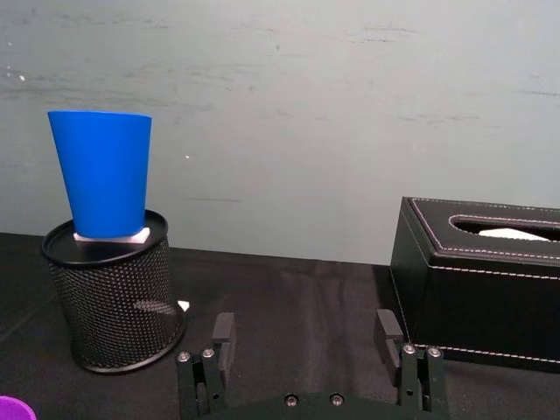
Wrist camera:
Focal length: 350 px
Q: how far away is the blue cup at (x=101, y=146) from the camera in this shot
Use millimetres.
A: The blue cup at (x=101, y=146) sits 209 mm from the camera.
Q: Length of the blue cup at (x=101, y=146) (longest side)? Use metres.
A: In real life, the blue cup at (x=101, y=146) is about 0.081 m long.
